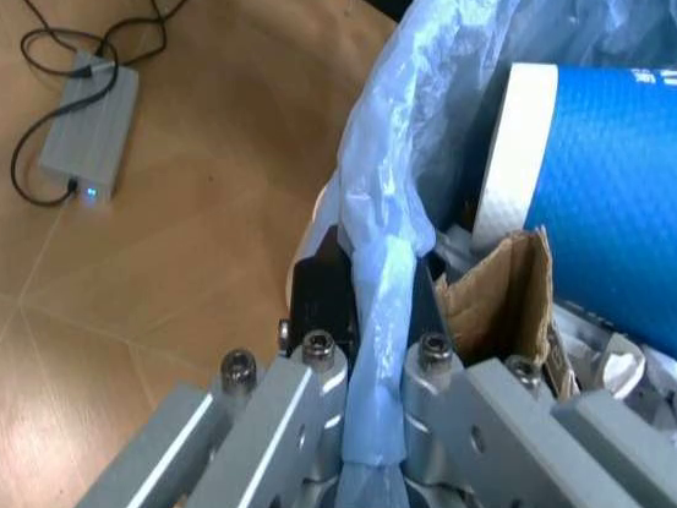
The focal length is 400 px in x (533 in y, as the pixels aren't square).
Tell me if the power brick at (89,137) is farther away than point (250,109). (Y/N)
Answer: N
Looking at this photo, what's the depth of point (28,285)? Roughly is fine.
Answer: 72 centimetres
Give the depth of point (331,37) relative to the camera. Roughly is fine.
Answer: 133 centimetres
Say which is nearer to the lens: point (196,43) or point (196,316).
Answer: point (196,316)
